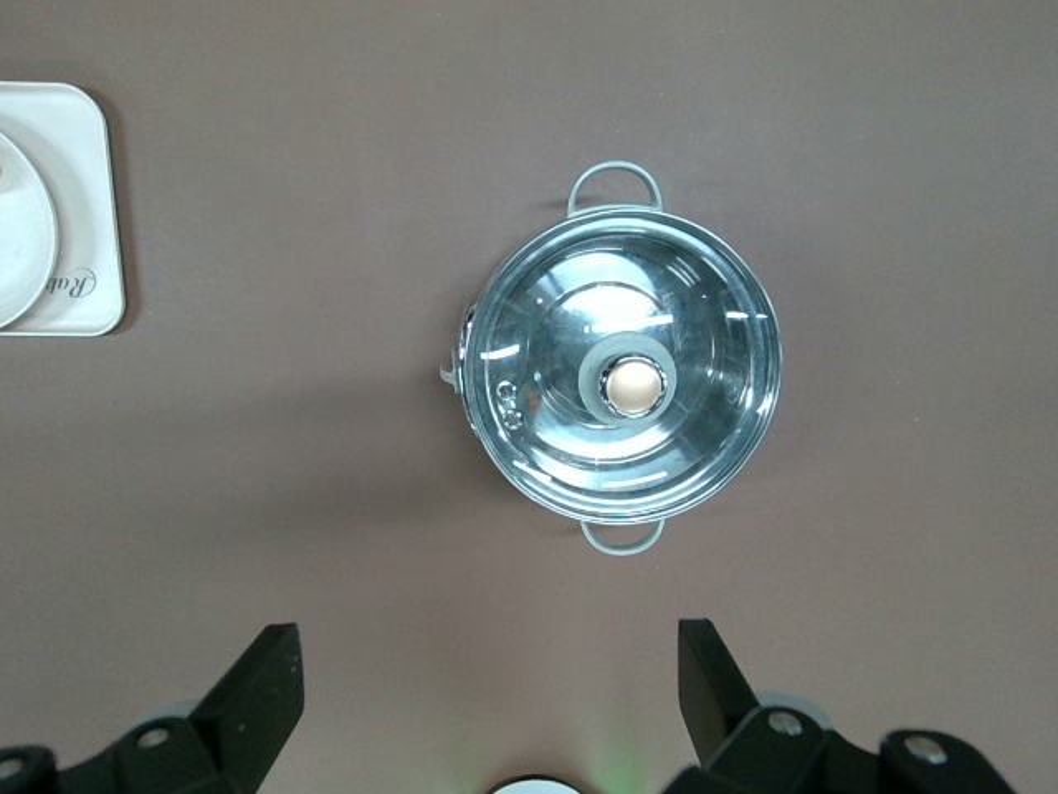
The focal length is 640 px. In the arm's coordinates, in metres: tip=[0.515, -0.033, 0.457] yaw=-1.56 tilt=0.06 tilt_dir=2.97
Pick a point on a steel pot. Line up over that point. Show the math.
Steel pot: pixel (619, 354)
Spot straight below the gripper: (520, 393)
Error right in the picture ≈ 0.070 m
Error up in the picture ≈ 0.039 m
Picture right, in the arm's axes = (cos(yaw), sin(yaw)) = (cos(-1.56), sin(-1.56)) = (0.011, -1.000)
Picture up, in the arm's axes = (-sin(yaw), cos(yaw)) = (1.000, 0.011)
Move = error right × picture right + error up × picture up = 0.070 × (0.011, -1.000) + 0.039 × (1.000, 0.011) = (0.040, -0.070) m
New position = tip + move = (0.515, -0.033) + (0.040, -0.070) = (0.555, -0.103) m
Length of the move = √(0.040² + (-0.070)²) = 0.081 m
Already lined up (within 0.02 m)? 0.081 ≥ 0.02, so no
